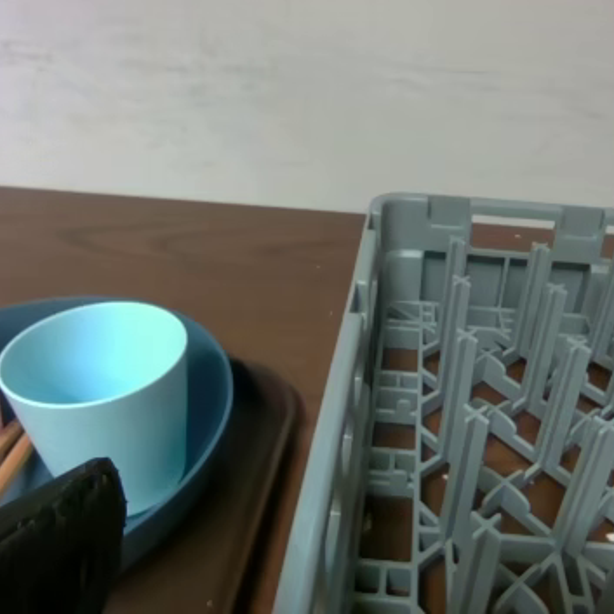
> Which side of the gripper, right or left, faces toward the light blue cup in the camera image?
Left.
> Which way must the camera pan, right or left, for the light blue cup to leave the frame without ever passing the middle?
Right.
